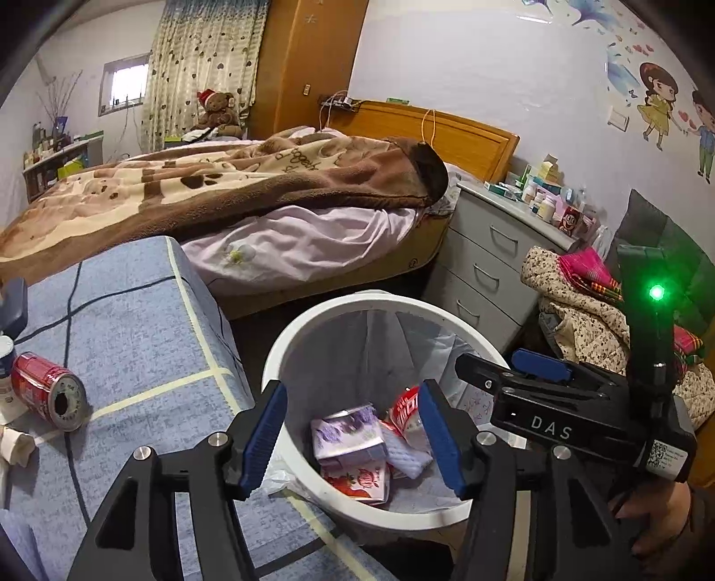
I'd like the distance from the camera to the bed at pixel (269, 202). A rough figure will do.
54 cm
Depth estimate for the brown blanket at pixel (215, 179), please. A rough figure will do.
70 cm
As seen in the photo, which lies farther from the camera: the spot at (319, 83) or the spot at (288, 149)?
the spot at (319, 83)
Between the spot at (288, 149) and the brown blanket at pixel (215, 179), what's the distance? A rough figure will do.
31 cm
I need to know which of the spot at (268, 537) and the spot at (467, 398) is farther from the camera.
the spot at (467, 398)
Camera distance of the spot at (454, 98)? A rough figure will do.
102 cm
Depth estimate for the spot at (126, 377), please. A rough figure will do.
17 cm
Is the spot at (199, 234) less than 37 cm from the camera? Yes or no?
no
